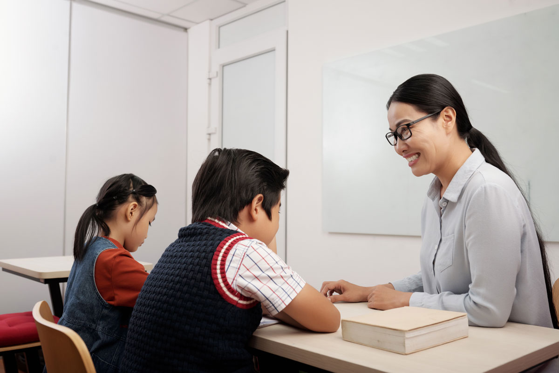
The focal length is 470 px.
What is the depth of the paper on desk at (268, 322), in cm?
118.9
